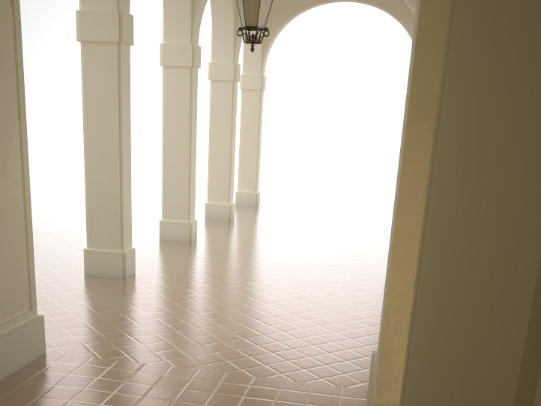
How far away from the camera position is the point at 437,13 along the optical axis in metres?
4.59

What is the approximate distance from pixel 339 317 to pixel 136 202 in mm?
13509

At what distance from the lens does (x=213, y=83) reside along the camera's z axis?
58.9ft

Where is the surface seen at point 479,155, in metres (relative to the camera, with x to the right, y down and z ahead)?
(0.24, -0.05, 0.79)

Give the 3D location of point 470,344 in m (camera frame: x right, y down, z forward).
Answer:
(0.20, 0.14, 0.65)

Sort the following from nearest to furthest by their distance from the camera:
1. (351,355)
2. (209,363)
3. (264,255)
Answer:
1. (209,363)
2. (351,355)
3. (264,255)

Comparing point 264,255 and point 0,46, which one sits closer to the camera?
point 0,46

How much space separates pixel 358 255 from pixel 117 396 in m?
8.65

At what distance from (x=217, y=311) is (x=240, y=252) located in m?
4.66

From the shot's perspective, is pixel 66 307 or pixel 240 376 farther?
pixel 66 307

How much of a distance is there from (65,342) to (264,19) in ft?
14.4

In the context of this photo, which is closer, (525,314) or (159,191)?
(525,314)

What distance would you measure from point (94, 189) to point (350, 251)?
596 centimetres

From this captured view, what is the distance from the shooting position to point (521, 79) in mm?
584

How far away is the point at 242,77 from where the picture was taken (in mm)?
21666

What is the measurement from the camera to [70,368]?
21.3ft

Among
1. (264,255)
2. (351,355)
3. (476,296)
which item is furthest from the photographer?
(264,255)

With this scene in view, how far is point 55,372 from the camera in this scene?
6357mm

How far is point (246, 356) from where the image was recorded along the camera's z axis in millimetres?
7182

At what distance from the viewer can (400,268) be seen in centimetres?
477

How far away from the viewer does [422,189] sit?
4699 mm

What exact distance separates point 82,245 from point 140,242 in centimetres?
128

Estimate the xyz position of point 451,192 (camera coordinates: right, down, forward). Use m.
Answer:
(0.28, -0.01, 1.05)
